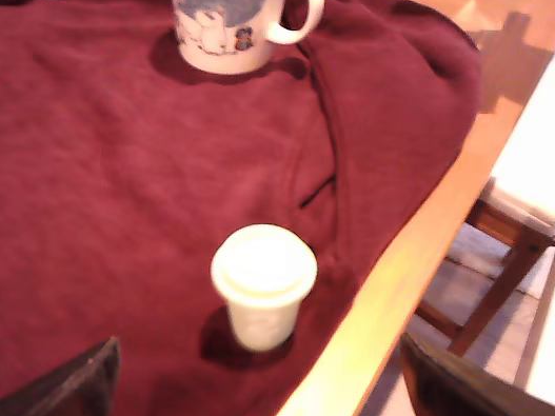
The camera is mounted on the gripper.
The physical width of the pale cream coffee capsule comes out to 3.4 centimeters.
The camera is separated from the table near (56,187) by 24.8 centimeters.
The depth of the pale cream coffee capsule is 15.9 centimeters.
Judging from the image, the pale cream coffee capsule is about 4.9 centimeters long.
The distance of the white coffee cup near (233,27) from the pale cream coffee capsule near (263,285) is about 21.4 centimeters.
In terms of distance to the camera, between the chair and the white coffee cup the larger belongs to the chair.
